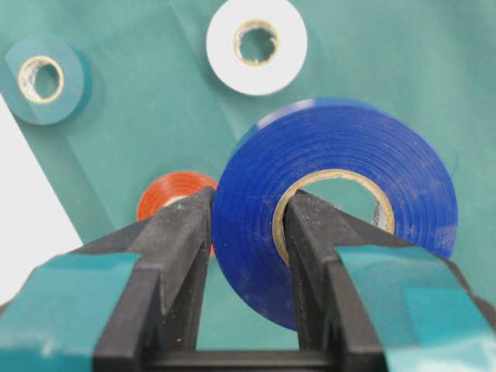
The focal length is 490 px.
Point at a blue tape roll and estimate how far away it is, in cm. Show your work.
Position in the image: (35, 112)
Endpoints: (42, 37), (42, 125)
Apparent size = 125 - 37 = 88 px
Physical size ≈ 6.9 cm
Distance from the camera = focal length × physical size / apparent size = 490 × 6.9 / 88 = 38.4 cm
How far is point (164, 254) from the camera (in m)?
0.097
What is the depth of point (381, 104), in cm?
38.8
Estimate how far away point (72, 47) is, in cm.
39.6
